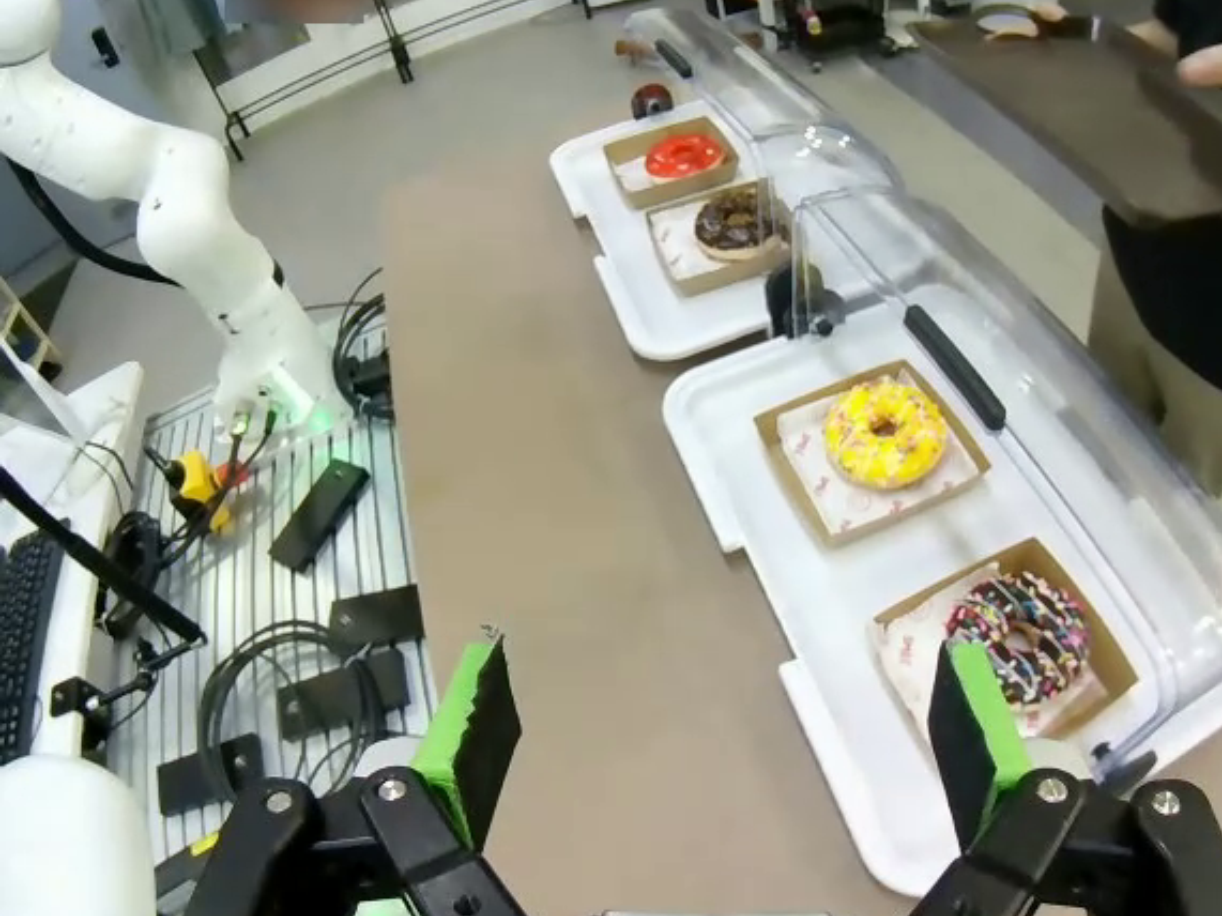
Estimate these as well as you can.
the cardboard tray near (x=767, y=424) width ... 14.8 centimeters
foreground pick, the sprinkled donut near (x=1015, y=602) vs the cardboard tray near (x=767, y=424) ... the sprinkled donut
